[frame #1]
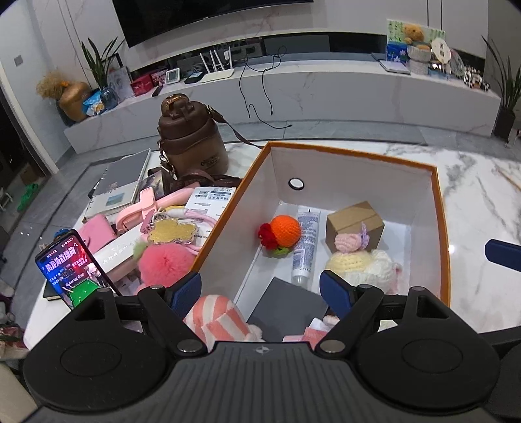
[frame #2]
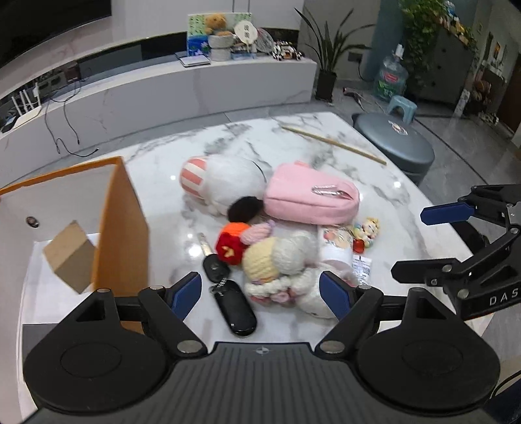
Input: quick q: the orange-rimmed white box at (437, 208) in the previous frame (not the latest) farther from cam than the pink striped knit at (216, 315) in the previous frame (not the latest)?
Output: yes
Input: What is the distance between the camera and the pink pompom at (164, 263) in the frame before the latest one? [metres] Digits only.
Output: 0.275
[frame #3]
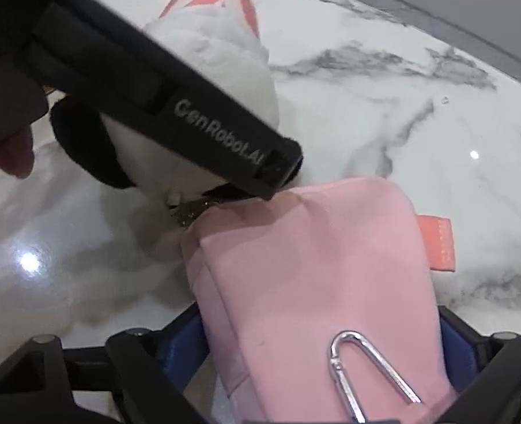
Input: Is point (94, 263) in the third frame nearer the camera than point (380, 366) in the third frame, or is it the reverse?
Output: point (380, 366) in the third frame
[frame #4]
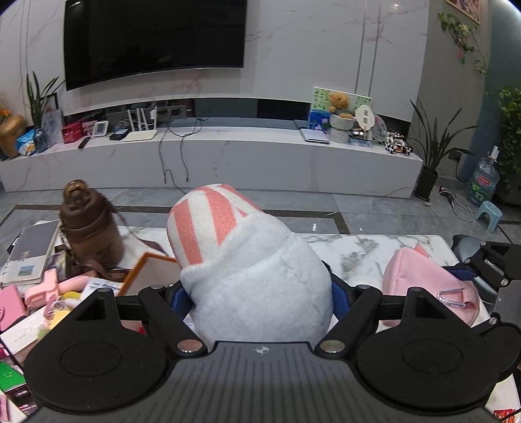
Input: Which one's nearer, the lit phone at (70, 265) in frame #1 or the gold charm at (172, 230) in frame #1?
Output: lit phone
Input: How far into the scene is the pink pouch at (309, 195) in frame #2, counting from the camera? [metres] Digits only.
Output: 0.300
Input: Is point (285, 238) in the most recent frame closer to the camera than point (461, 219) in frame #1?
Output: yes
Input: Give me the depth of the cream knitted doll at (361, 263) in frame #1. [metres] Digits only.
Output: 0.221
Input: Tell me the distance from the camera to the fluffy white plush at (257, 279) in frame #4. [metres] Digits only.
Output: 0.098
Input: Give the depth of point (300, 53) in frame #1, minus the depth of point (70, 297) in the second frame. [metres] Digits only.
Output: 1.033
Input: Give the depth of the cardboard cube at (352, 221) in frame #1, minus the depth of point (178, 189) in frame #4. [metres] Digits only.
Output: -1.122
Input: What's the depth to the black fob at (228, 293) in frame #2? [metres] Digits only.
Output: 0.239
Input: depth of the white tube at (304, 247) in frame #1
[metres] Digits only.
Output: 0.308
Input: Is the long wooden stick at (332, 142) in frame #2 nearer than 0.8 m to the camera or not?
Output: yes
